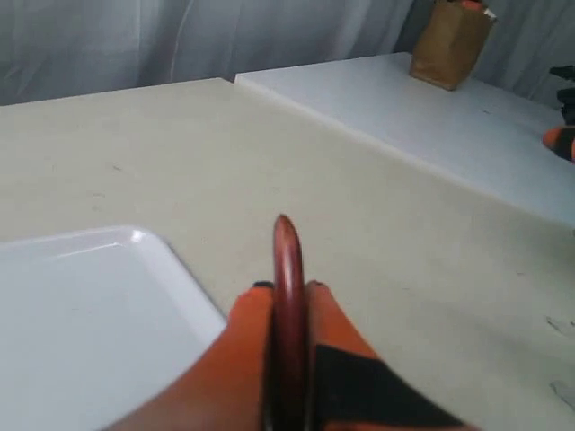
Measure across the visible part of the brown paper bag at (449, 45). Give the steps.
True size ≈ 18.1 cm
Endpoints: (423, 33), (477, 58)
Apparent size = sqrt((477 - 423)^2 + (58 - 33)^2) = 60 px
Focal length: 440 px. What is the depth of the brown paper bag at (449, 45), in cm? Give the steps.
Depth = focal length * true size / apparent size = 440 * 18.1 / 60 = 132.7 cm
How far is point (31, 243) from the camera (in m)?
0.33
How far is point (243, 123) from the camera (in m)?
0.69
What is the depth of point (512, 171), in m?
0.83
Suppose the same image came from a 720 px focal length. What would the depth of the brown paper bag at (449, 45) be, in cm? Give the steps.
Depth = focal length * true size / apparent size = 720 * 18.1 / 60 = 217.2 cm
